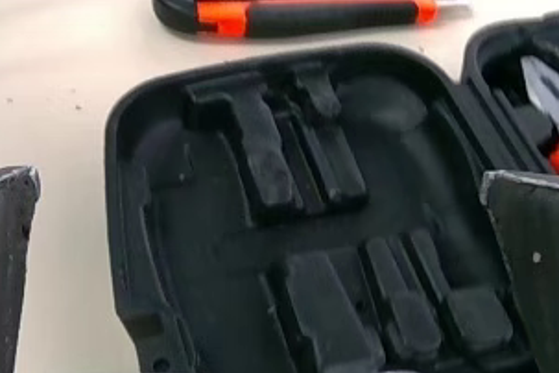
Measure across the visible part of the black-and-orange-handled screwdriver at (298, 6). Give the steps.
True span ≈ 15.6 cm
Edge pixels: (154, 6), (465, 6)
Span in pixels = 465 − 154 = 311 px
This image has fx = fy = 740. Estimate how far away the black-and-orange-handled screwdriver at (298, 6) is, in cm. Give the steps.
Depth = focal length × true span / span in pixels = 740 × 15.6 / 311 = 37.1 cm
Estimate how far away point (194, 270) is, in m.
0.258
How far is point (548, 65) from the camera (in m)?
0.313
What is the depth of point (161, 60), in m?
0.346
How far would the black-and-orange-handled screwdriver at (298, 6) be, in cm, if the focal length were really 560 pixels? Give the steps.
Depth = focal length × true span / span in pixels = 560 × 15.6 / 311 = 28.1 cm
